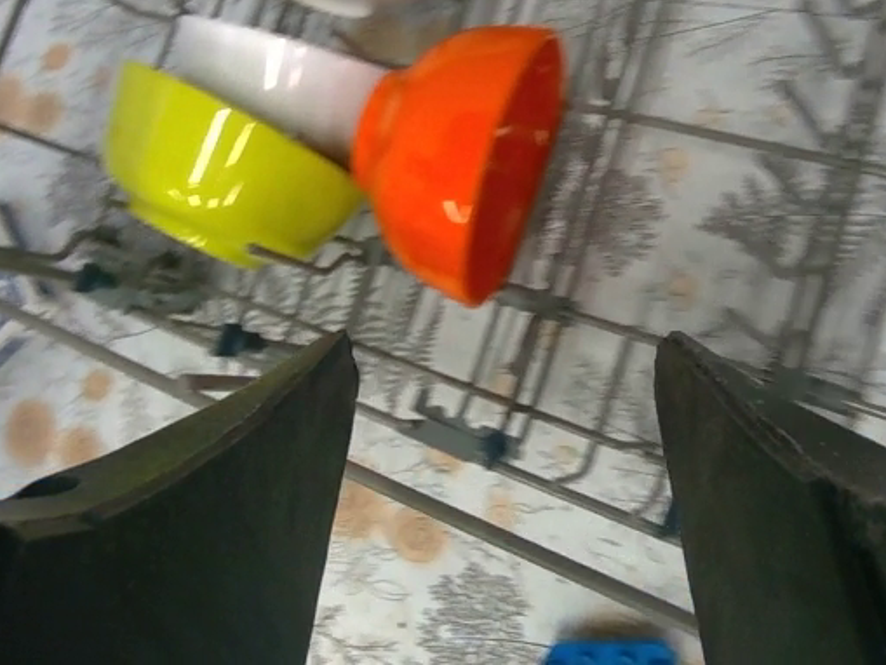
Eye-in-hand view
the depth at the orange bowl @ (455, 133)? Answer: 24.5 centimeters.
Roughly how far is the yellow-green bowl @ (230, 187) from the orange bowl @ (455, 133) in the actual scene? Answer: 9.4 centimeters.
The yellow-green bowl @ (230, 187): how long? Answer: 9.3 centimeters.
